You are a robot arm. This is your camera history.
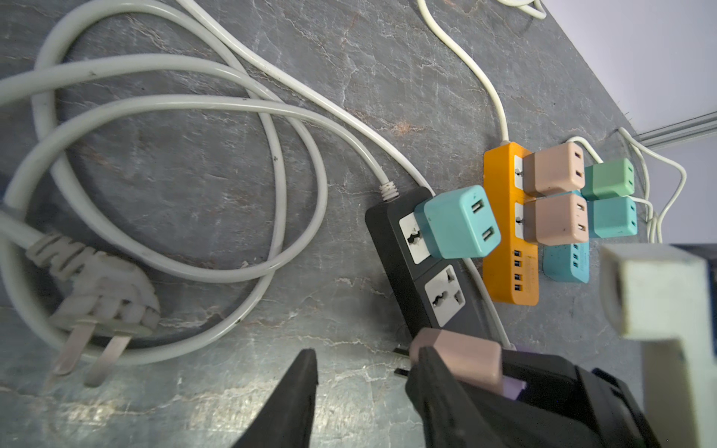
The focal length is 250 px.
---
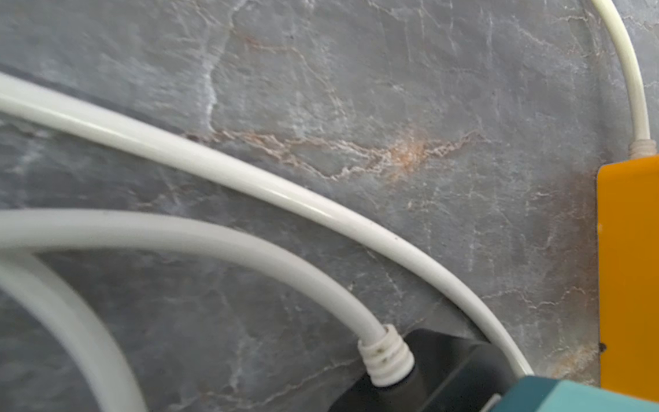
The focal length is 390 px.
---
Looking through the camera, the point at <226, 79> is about 11.3 centimeters away.
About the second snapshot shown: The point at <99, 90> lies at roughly 10.1 centimeters from the camera.
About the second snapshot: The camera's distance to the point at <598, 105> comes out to 18.9 centimeters.
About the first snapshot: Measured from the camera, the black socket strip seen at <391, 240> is 18.6 centimeters away.
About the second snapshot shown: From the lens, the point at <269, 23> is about 12.0 centimeters away.
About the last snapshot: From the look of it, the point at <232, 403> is 10.1 centimeters from the camera.
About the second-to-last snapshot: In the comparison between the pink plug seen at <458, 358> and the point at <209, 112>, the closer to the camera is the pink plug seen at <458, 358>.
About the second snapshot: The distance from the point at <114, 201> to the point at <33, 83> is 2.7 centimeters.
